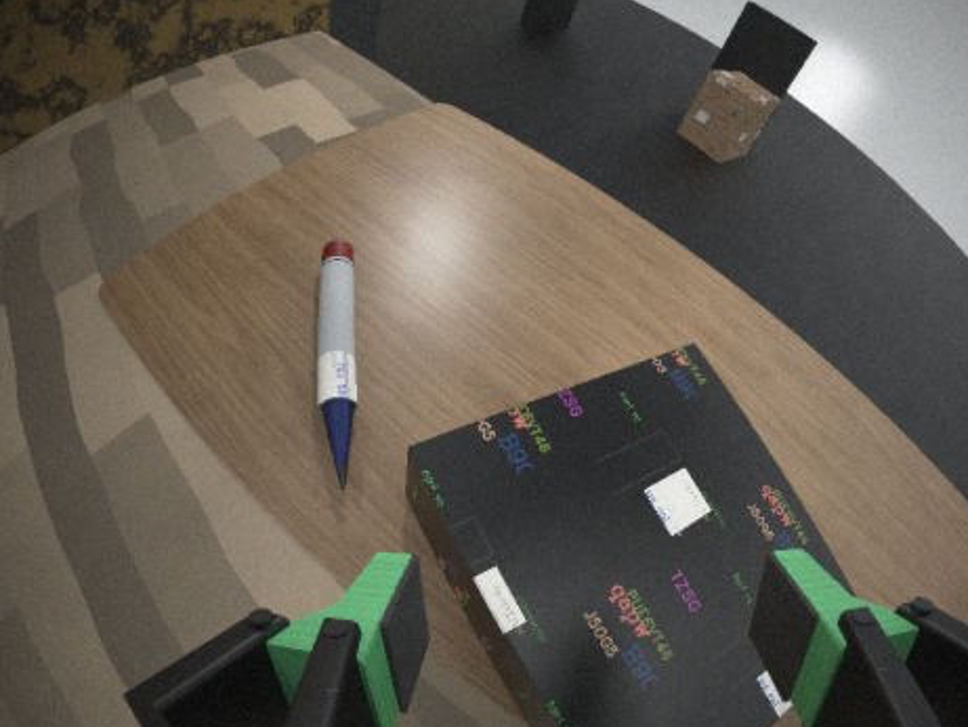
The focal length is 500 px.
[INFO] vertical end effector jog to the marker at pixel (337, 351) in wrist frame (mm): 42 up
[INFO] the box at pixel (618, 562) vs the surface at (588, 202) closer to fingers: box at pixel (618, 562)
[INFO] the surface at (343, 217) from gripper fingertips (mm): 263
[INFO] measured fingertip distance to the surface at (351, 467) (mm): 134
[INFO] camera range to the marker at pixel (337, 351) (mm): 203
